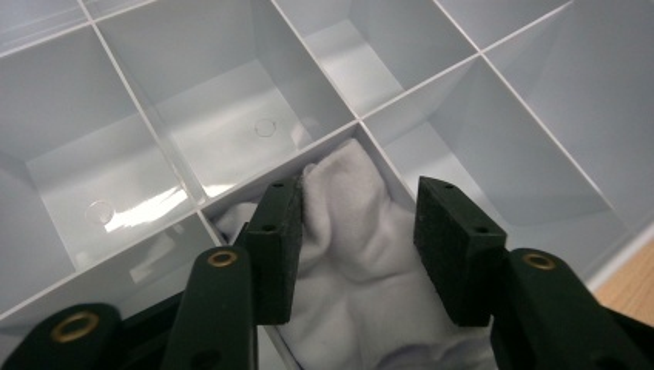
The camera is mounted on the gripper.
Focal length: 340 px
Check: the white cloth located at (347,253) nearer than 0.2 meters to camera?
Yes
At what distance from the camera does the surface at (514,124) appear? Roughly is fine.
20 centimeters
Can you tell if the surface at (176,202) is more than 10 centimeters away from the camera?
Yes
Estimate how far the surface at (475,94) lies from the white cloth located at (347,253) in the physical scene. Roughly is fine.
14 centimeters
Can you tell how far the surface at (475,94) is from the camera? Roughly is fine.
21 centimeters
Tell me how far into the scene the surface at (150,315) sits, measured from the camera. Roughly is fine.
7 centimeters
